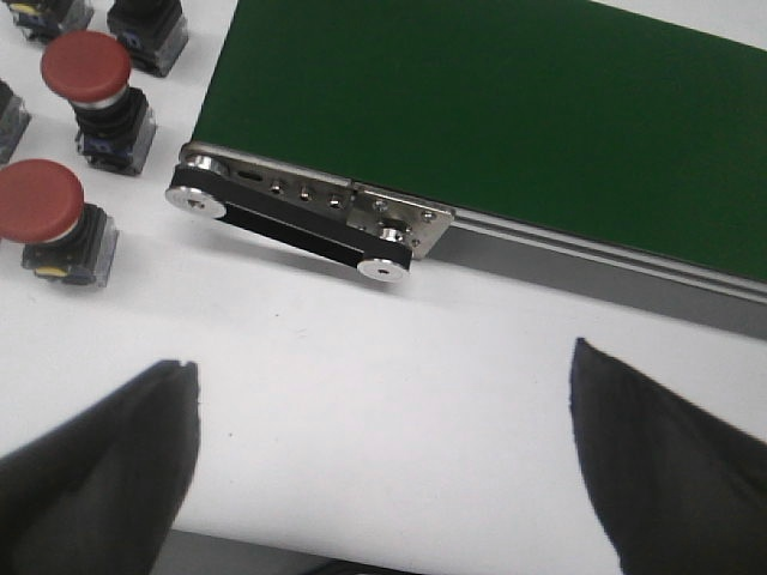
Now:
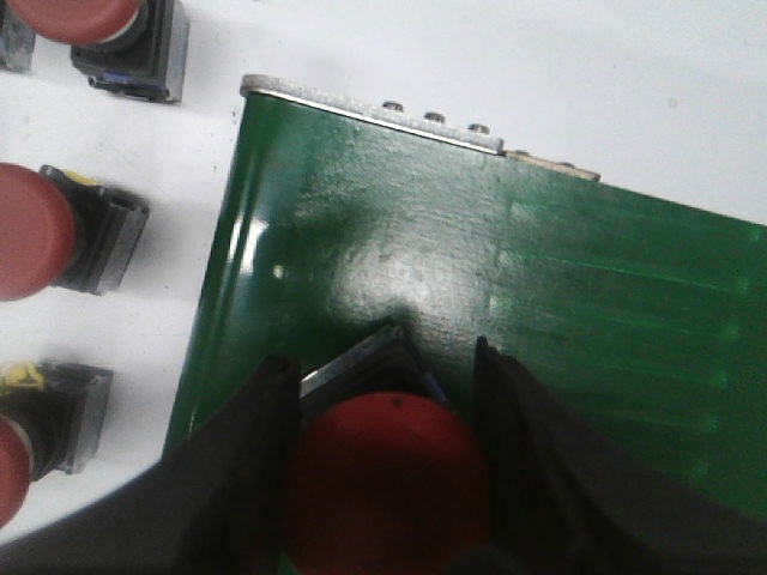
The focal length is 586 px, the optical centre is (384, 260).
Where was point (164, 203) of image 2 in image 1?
[200, 31]
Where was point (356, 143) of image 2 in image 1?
out of view
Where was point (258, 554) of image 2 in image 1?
on the gripper
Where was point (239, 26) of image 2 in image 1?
out of view
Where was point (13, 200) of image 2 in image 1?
out of view
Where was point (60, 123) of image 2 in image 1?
out of view
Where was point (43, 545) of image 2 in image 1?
on the gripper
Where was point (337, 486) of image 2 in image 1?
out of view
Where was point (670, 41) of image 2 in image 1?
out of view
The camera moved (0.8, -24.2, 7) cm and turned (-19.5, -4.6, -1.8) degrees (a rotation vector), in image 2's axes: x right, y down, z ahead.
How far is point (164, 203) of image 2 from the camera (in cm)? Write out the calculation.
In image 1: (200, 31)
Lens distortion: small
With the camera's turn undone = (200, 31) rotated by (19.5, 4.6, 1.8) degrees = (227, -243)
Disparity in y = -243 - 203 = -446 px
Pixels from centre = -243 - 260 = -503 px
Depth = (focal length * move down - pixels from centre * move ahead) / disparity = (586 * (-24.2) - (-503) * 7) / (-446) = (-14181.2 - (-3521)) / (-446) = -10660.2 / (-446) = 23.9 cm
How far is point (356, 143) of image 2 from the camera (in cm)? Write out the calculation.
In image 1: out of view, so can't triangulate
Depth by eye ≈ 17.6 cm
